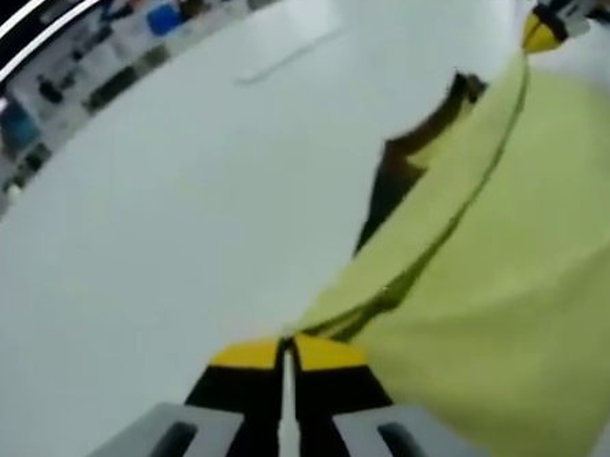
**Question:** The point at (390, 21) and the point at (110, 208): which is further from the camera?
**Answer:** the point at (390, 21)

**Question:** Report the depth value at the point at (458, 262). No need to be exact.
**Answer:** about 0.14 metres

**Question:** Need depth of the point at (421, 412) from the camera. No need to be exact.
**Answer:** about 0.06 metres

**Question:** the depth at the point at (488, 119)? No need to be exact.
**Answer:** about 0.18 metres

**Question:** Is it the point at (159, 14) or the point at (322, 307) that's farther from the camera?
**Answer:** the point at (159, 14)

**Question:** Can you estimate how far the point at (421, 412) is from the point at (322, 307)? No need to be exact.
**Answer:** about 0.08 metres

